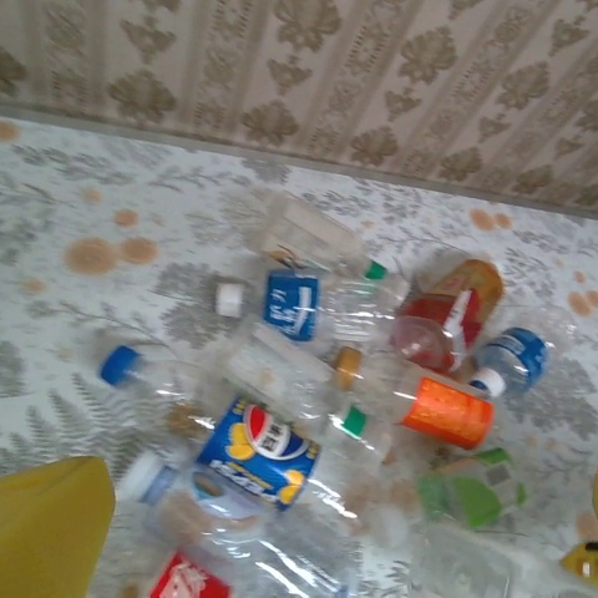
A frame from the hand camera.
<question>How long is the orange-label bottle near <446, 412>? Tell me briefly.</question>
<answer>7.6 cm end to end.</answer>
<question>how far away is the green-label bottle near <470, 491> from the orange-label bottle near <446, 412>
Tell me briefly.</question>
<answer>Approximately 6.8 cm.</answer>
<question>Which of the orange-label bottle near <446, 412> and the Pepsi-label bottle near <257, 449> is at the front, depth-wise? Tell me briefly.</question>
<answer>The Pepsi-label bottle sits closer.</answer>
